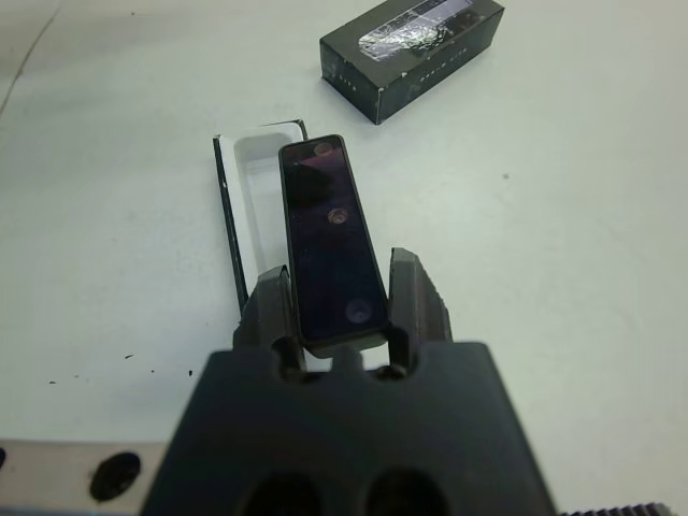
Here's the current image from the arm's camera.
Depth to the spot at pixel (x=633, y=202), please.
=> Roughly 197 mm.
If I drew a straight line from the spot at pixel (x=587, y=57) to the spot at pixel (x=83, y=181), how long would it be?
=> Roughly 360 mm.
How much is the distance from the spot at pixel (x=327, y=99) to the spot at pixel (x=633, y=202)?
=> Roughly 206 mm.
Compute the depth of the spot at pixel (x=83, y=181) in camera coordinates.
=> Roughly 185 mm.
